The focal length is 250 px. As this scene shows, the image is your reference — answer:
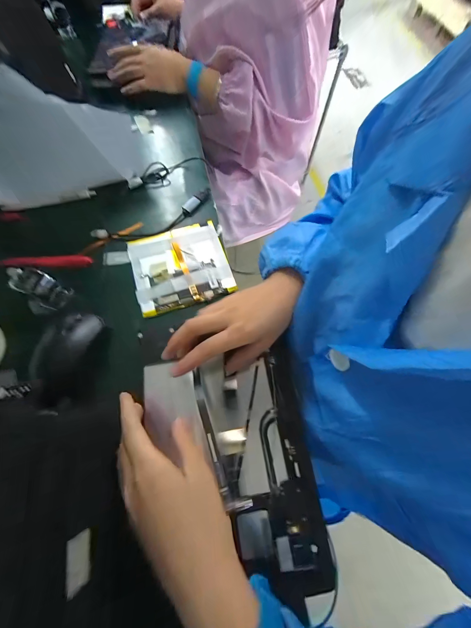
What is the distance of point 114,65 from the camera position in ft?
1.537

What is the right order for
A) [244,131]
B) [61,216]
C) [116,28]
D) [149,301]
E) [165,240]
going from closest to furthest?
[149,301] < [165,240] < [61,216] < [244,131] < [116,28]

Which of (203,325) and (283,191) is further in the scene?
(283,191)

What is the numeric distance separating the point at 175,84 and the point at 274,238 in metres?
0.424

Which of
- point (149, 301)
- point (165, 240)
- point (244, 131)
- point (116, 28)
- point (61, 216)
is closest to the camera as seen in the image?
point (149, 301)

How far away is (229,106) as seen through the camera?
1.544 feet

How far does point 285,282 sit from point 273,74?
0.425 metres

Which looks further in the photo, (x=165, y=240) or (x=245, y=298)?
(x=165, y=240)

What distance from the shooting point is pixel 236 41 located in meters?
0.578

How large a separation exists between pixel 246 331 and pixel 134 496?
0.148 meters

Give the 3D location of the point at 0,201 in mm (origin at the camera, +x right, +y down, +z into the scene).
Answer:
(-354, -170, 370)

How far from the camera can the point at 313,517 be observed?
0.716 feet

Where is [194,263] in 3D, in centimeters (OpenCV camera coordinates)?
(-5.7, -7.1, 34.3)

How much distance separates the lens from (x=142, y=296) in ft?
1.062

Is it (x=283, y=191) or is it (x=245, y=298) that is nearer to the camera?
(x=245, y=298)

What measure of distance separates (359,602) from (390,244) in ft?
2.811

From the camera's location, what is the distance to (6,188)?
1.211 feet

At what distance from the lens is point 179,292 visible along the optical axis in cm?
32.5

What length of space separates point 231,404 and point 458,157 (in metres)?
0.235

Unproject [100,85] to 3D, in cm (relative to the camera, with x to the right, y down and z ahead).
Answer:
(-26.5, -44.7, 48.0)

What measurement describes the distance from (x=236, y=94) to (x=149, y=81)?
0.560 ft

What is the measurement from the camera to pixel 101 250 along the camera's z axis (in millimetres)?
356

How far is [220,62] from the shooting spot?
467 mm
